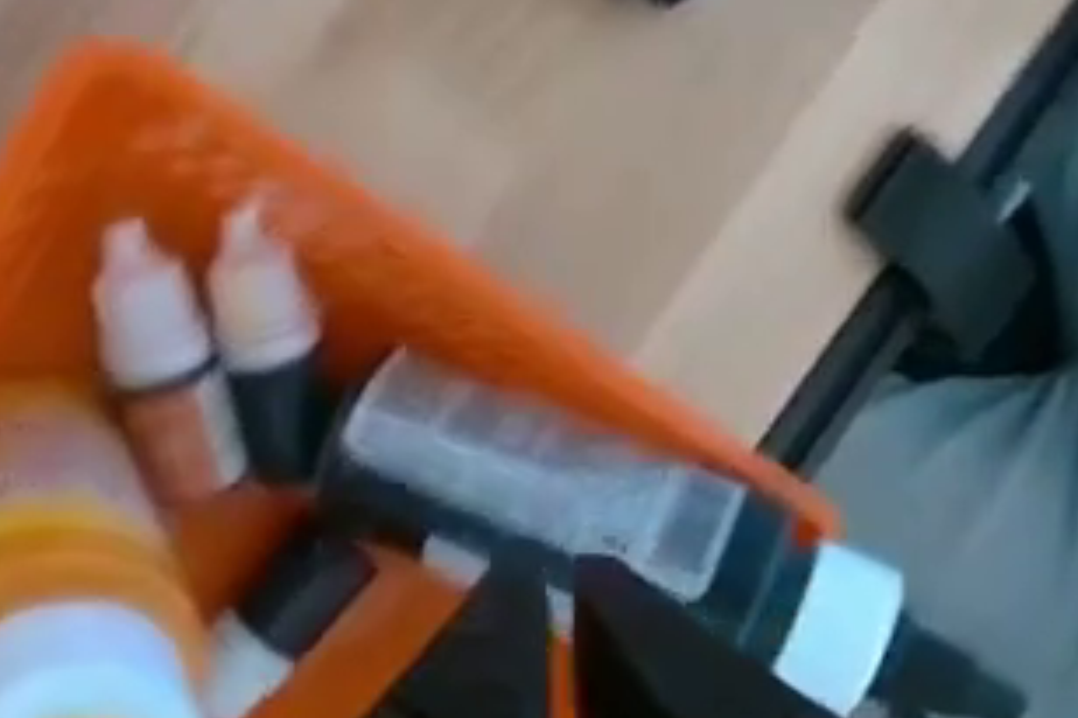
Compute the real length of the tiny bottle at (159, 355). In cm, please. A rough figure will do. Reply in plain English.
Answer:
Physically, the tiny bottle at (159, 355) is about 4 cm in length.
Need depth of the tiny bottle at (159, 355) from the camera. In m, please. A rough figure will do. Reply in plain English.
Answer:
The z-distance from the camera to the tiny bottle at (159, 355) is 0.17 m.
